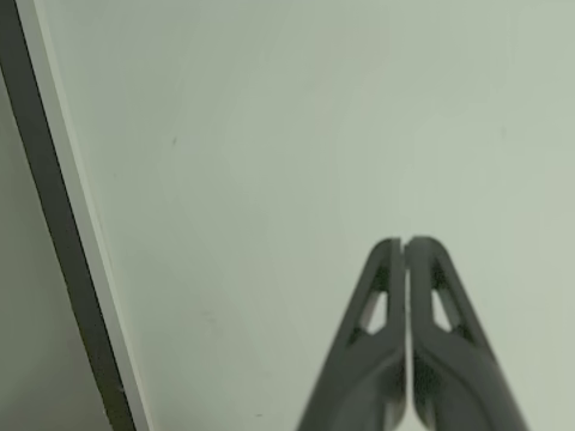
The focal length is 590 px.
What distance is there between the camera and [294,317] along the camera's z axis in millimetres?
884

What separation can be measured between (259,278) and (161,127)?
0.818 feet

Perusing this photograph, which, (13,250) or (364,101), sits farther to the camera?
(13,250)

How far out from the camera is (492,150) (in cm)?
70.5

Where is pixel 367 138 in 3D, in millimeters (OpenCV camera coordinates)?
(102, -98, 733)

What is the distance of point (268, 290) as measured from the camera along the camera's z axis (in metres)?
0.870

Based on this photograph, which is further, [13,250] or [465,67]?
[13,250]

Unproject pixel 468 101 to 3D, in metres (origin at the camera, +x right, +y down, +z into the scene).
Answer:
(0.221, -0.140, 0.685)

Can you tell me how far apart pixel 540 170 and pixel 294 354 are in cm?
46.5

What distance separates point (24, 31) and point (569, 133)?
66.9 centimetres

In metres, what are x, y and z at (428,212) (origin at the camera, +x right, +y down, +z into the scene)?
(0.189, -0.004, 0.764)

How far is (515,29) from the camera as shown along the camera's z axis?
63.5 cm

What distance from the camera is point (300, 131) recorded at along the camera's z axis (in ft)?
2.447

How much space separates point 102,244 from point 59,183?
0.343 ft

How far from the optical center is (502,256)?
0.771 meters

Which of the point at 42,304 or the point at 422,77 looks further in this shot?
the point at 42,304

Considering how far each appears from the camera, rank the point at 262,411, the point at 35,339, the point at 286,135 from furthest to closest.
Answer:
the point at 262,411, the point at 35,339, the point at 286,135

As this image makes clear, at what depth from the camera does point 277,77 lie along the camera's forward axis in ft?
2.359

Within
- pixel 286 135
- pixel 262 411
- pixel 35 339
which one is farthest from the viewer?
pixel 262 411

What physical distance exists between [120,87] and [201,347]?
41.2 centimetres

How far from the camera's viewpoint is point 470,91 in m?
0.679

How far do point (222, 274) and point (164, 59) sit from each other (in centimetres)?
31.1

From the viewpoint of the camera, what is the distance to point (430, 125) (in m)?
0.707
